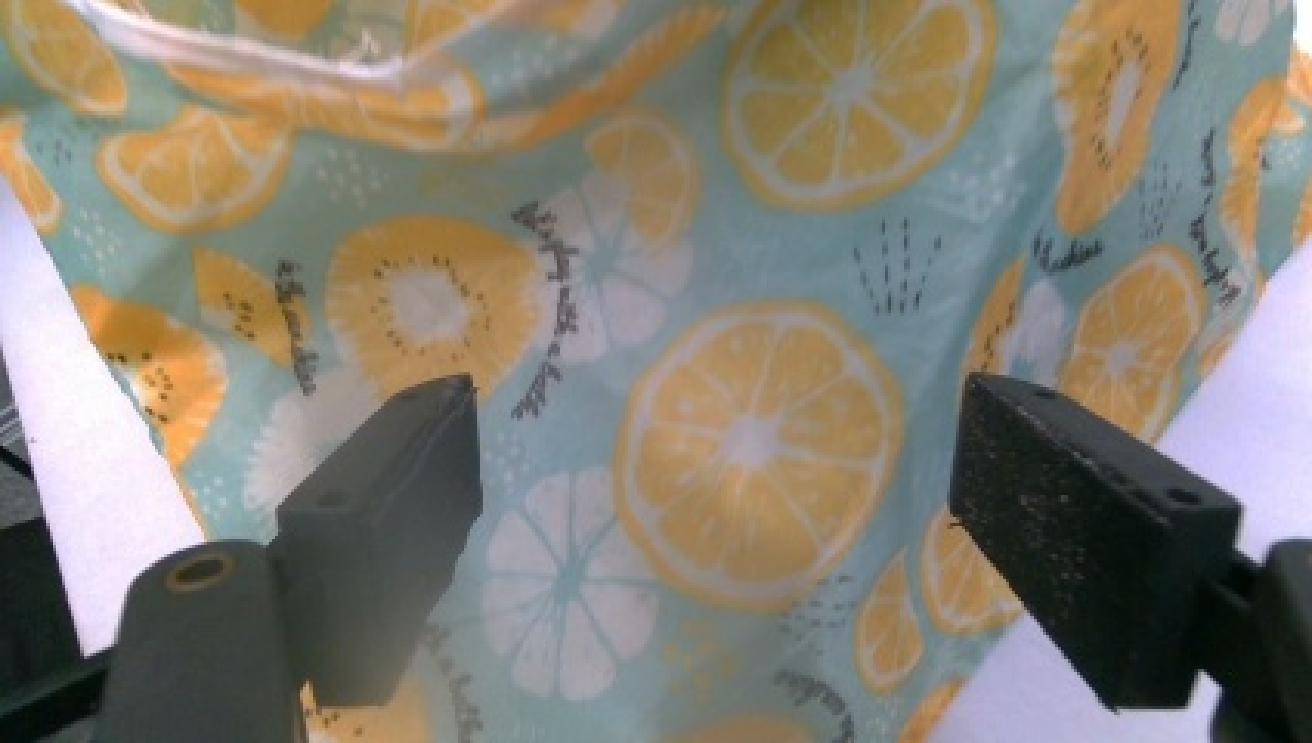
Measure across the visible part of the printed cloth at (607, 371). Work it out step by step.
Real size ≈ 27.5 cm
Opposite edges: (116, 371), (1205, 371)
Size in pixels = 1205 − 116 = 1089 px
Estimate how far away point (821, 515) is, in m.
0.119
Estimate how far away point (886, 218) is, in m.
0.121
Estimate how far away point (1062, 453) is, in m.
0.075
